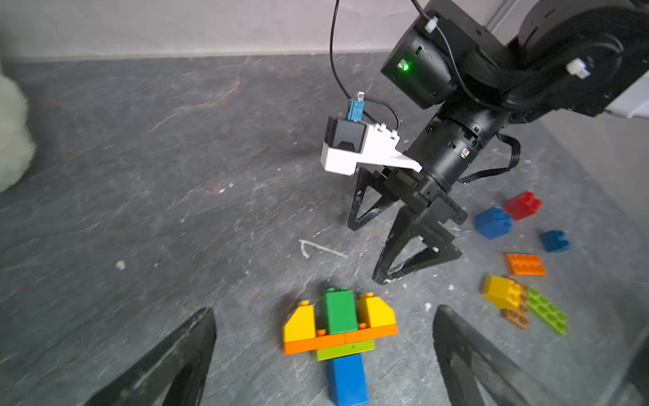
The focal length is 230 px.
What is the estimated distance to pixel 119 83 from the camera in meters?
0.353

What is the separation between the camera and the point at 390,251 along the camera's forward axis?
208 millimetres

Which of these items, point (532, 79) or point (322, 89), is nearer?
point (532, 79)

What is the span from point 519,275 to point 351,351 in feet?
1.056

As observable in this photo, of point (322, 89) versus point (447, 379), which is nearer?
point (447, 379)

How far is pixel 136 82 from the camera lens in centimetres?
36.1

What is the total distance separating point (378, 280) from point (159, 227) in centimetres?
26.0

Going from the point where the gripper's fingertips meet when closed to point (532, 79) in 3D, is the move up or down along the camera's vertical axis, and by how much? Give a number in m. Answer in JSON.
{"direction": "up", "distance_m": 0.131}

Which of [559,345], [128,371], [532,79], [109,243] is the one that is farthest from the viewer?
[559,345]

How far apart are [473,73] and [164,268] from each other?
36.0 centimetres

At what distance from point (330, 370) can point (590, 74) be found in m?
0.315

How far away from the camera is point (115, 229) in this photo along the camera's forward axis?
0.262 m

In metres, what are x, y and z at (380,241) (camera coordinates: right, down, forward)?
(0.085, 0.066, 0.337)

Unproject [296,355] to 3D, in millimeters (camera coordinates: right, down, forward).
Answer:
(-29, 166, 249)

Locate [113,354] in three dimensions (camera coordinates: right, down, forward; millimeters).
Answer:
(-199, 143, 215)

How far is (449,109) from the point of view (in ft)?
0.717

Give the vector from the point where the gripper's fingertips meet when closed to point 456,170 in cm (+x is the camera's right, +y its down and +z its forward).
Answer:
(12.8, -7.2, 12.3)

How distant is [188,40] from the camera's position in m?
0.419

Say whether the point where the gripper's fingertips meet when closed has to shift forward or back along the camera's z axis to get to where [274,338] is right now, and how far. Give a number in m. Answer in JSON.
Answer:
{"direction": "forward", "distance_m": 0.156}

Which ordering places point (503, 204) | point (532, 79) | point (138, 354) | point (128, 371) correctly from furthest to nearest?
point (503, 204) > point (138, 354) > point (532, 79) > point (128, 371)

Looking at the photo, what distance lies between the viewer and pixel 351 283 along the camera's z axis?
0.299 m

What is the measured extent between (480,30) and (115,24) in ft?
1.697

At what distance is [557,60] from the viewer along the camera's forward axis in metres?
0.156

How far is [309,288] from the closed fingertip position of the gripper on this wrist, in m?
0.198

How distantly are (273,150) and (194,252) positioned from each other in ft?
0.581

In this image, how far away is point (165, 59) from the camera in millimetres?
397
